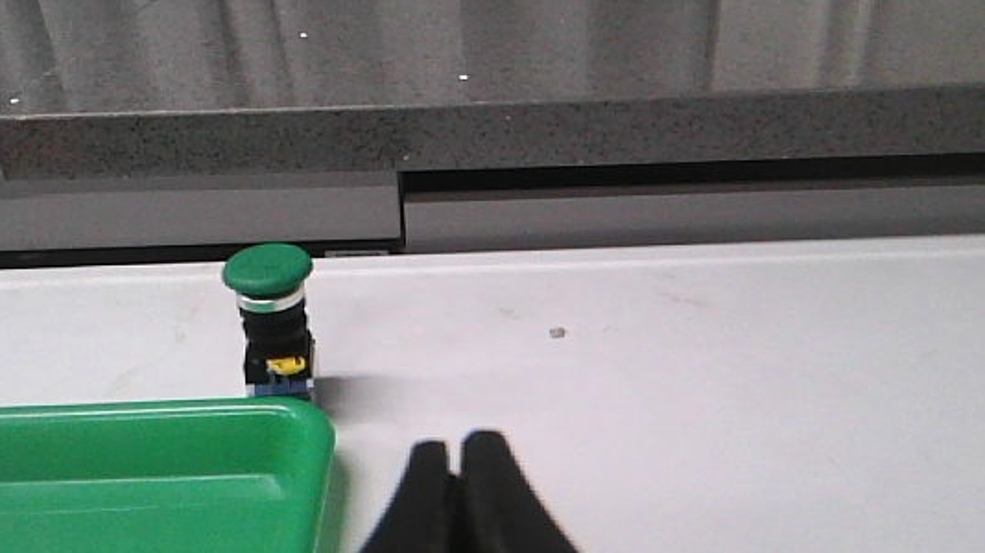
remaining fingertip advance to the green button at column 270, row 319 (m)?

0.258

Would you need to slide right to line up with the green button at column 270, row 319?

No

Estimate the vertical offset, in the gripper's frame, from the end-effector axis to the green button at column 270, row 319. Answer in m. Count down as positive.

0.091

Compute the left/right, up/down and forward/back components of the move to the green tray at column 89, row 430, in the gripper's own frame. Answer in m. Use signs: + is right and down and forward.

(-0.156, 0.132, 0.235)

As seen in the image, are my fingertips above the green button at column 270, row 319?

No

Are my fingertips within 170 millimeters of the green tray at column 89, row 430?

No

